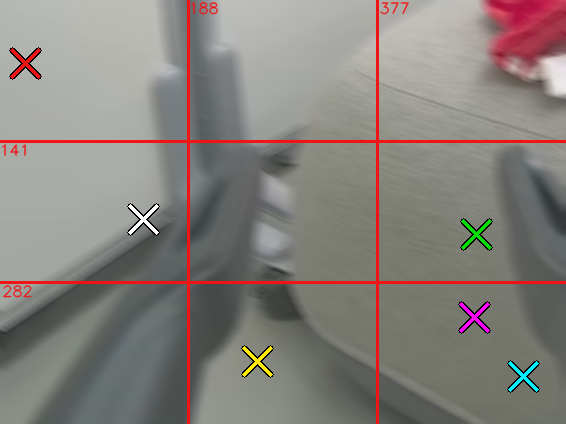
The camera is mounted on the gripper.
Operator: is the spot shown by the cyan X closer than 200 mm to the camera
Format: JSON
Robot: {"value": false}
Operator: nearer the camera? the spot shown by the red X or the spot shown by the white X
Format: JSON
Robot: {"value": "spot shown by the red X"}
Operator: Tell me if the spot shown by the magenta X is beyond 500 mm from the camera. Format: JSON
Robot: {"value": false}
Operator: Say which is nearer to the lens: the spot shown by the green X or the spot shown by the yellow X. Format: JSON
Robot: {"value": "spot shown by the green X"}
